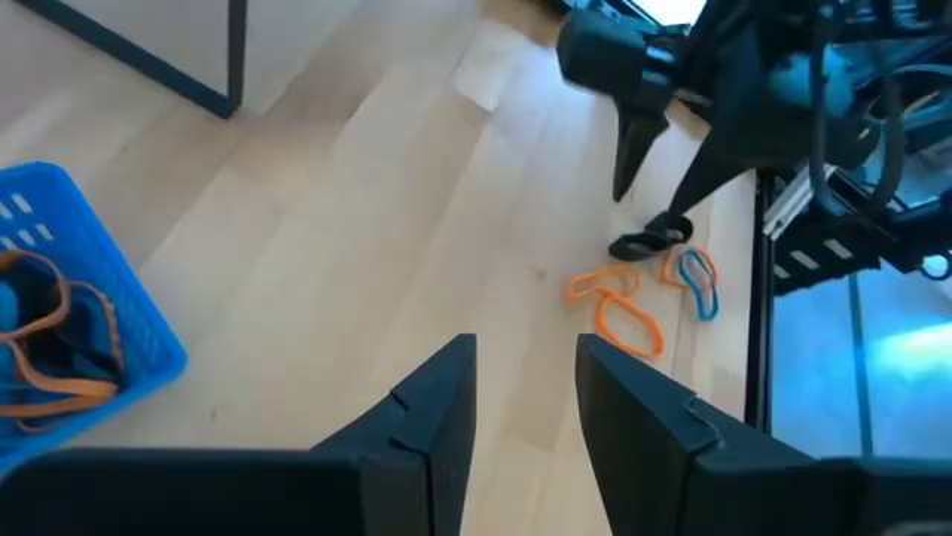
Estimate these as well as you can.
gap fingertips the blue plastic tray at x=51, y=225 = 10 inches
